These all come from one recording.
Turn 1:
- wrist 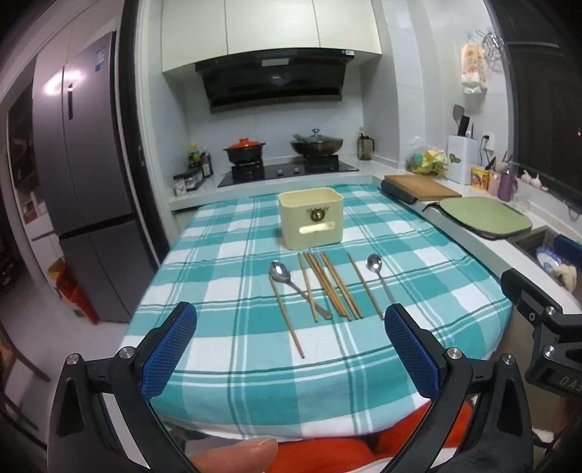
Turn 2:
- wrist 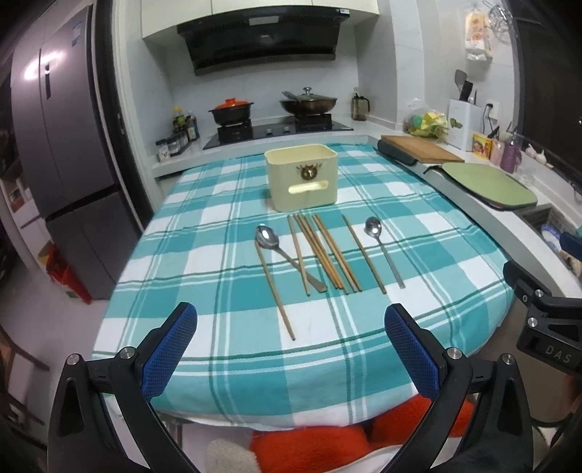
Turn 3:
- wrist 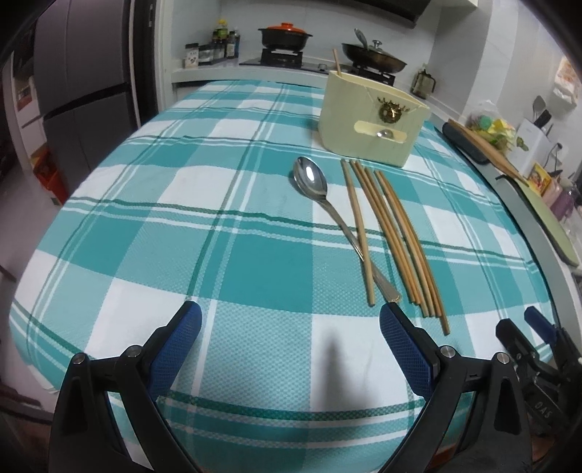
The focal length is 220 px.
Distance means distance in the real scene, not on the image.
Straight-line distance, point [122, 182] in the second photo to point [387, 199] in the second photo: 107.9 cm.
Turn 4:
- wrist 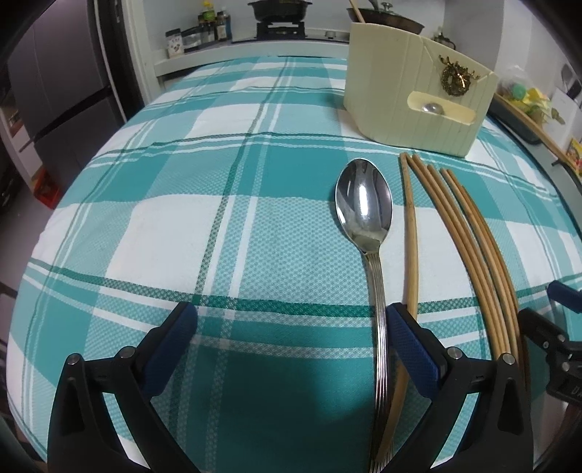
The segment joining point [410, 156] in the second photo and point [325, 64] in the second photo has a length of 102.8 cm.
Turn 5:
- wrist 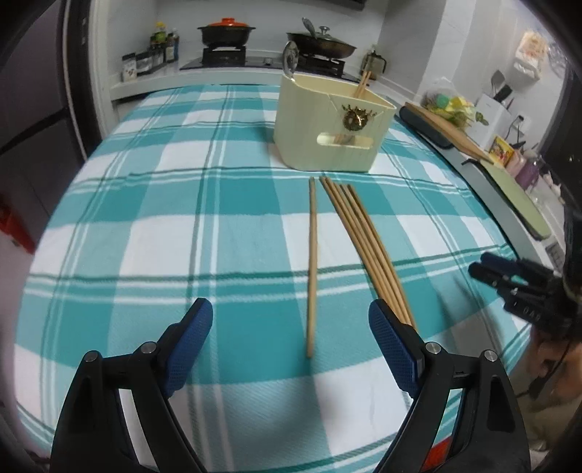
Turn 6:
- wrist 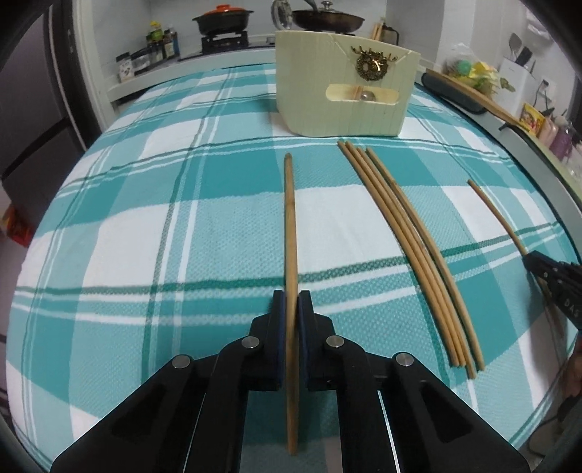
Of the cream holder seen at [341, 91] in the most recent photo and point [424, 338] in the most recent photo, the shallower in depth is point [424, 338] in the most recent photo.
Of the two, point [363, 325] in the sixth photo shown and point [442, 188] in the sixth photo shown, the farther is point [442, 188] in the sixth photo shown.
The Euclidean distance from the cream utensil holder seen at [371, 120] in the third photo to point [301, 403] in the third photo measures 35.4 cm.
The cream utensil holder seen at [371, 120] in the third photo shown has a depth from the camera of 28.9 cm.
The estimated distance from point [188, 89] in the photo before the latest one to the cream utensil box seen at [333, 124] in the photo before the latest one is 55.4 cm.
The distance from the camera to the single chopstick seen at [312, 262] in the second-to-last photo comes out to 22.2 cm.
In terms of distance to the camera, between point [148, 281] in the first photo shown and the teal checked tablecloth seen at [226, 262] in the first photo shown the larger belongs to point [148, 281] in the first photo shown.
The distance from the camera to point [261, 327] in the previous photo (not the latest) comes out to 17.5 cm.
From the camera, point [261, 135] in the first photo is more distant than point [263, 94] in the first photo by 22.6 cm.
